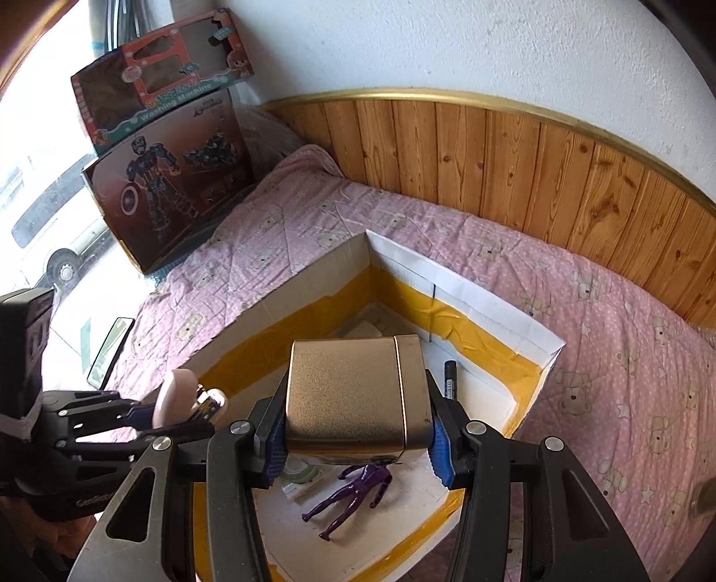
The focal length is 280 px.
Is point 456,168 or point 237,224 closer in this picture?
point 456,168

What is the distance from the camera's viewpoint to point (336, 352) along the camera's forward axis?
0.344ft

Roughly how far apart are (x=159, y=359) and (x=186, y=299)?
0.130 m

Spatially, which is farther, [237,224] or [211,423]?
[237,224]

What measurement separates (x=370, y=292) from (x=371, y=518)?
25.6cm

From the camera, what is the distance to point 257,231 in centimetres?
54.4

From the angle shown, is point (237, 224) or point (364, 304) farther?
point (237, 224)

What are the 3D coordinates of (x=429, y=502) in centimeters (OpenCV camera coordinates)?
(6.8, 18.6, 20.3)

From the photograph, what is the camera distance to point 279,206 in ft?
1.901

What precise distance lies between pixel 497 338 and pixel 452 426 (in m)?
0.172

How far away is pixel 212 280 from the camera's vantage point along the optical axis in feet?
1.530

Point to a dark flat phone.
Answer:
(110, 352)

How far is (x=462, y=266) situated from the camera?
15.45 inches

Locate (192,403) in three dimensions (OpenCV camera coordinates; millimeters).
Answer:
(-106, 64, 145)

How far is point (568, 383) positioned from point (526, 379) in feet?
0.328

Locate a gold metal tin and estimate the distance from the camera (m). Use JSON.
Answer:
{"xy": [356, 394], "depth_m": 0.094}

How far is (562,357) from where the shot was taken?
268 millimetres

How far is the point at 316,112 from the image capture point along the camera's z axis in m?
0.531

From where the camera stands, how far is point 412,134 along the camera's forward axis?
0.440 meters
